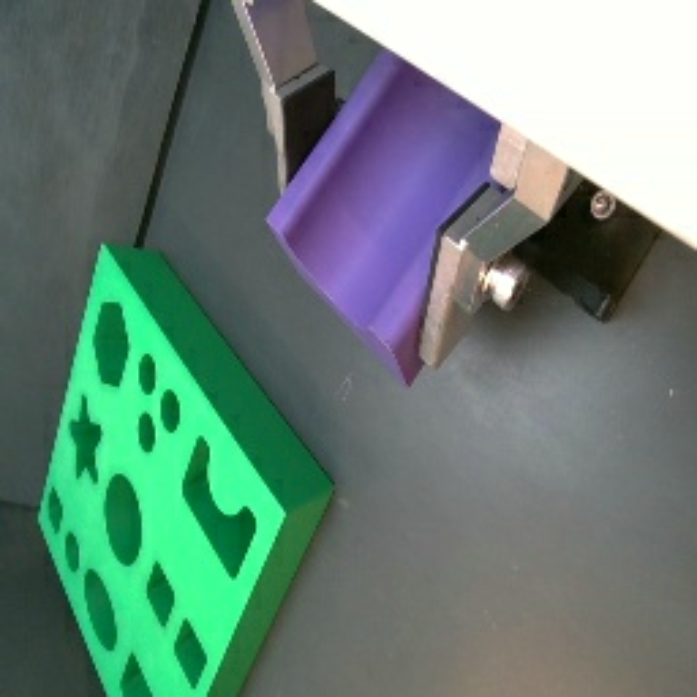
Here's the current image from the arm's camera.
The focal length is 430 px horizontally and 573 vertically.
The spot at column 240, row 208 vs the spot at column 603, row 551: how much deeper into the scene is the first? Measure in cm. Reply in plain English.
=> Around 12.4 cm deeper.
How far into the scene is the spot at column 627, row 660, counting from the camera? Measure in cm. Reply in plain English.
=> Looks like 18.8 cm.
Checking: how far is the spot at column 289, row 142 from my camera right now? Measure in cm. Reply in plain English.
=> I'd say 15.1 cm.
So is the spot at column 535, row 260 further from the camera than 30 cm, would you say?
=> no
What is the distance between the camera and the spot at column 96, row 622? Measure in cm. Reply in plain English.
=> About 35.7 cm from the camera.
